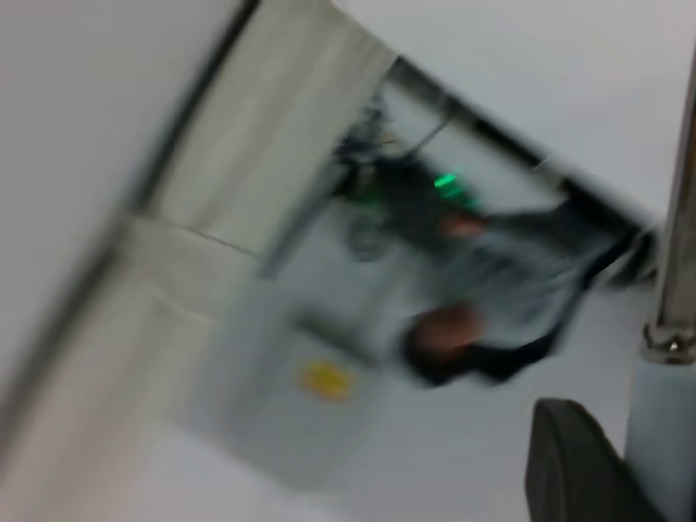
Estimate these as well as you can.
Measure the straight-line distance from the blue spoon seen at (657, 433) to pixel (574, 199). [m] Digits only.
1.24
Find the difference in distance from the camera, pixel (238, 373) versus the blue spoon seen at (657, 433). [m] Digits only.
2.79
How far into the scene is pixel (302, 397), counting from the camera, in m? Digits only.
2.89
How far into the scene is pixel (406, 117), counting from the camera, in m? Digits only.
1.35
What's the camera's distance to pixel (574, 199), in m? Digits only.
1.28
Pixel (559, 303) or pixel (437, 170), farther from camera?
pixel (559, 303)
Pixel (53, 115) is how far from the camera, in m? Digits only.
0.53
